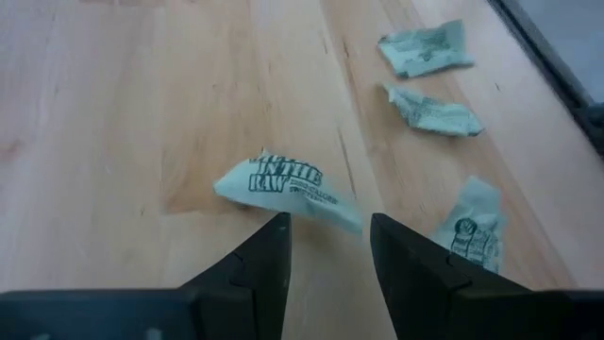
The depth of the point at (574, 92) is 19.5 centimeters.
Of the printed packet @ (287, 179) and the point at (302, 76), the more remote from the camera is the point at (302, 76).
In this image, the depth of the point at (535, 183) is roughly 15.3 centimeters.
The photo places the point at (436, 161) at a depth of 14.8 centimeters.
